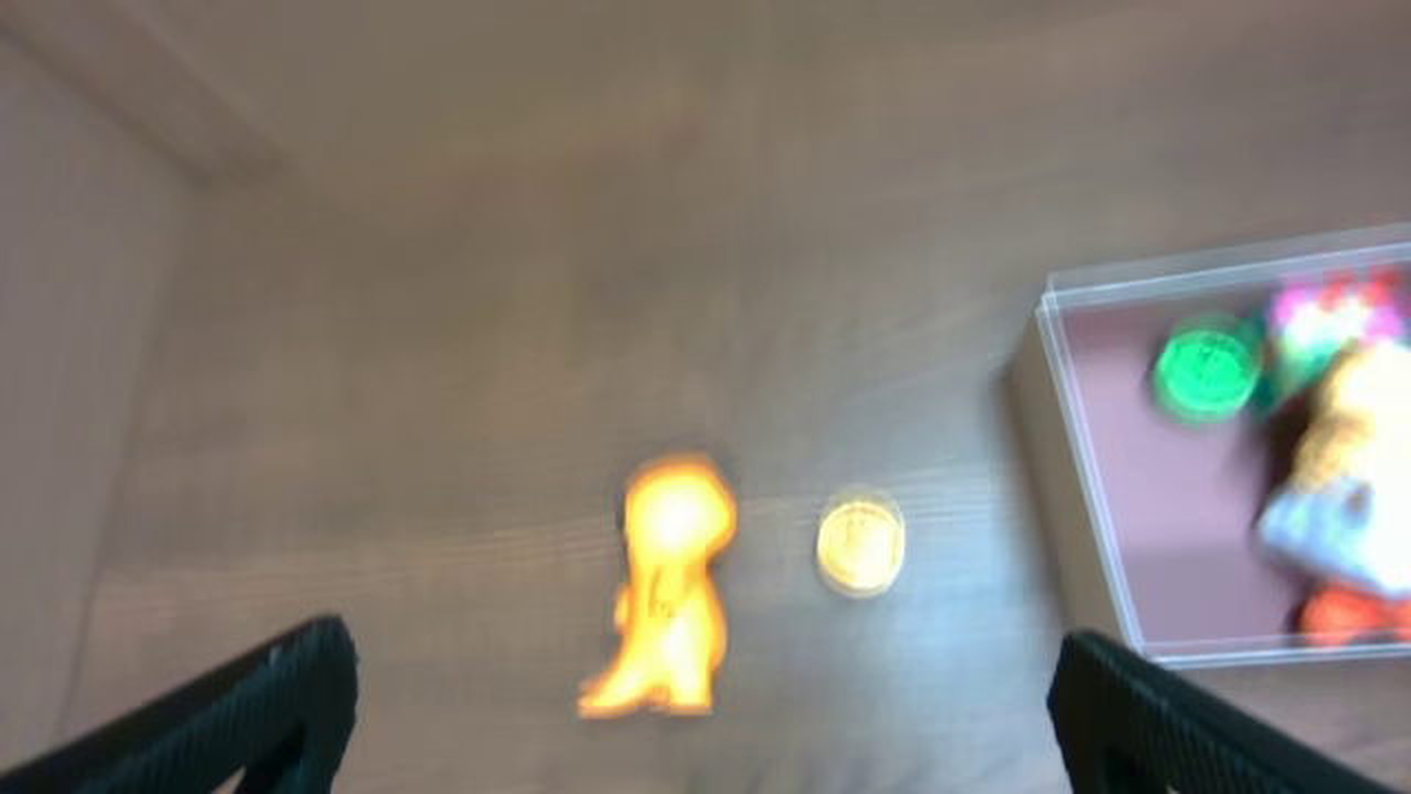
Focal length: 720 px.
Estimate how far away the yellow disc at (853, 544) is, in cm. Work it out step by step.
Physical size: about 4.9 cm
Opposite edges: (819, 544), (902, 544)
Apparent size = 902 - 819 = 83 px
Depth = focal length * physical size / apparent size = 720 * 4.9 / 83 = 42.5 cm
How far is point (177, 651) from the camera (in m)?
0.513
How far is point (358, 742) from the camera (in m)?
0.463
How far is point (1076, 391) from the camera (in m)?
0.459
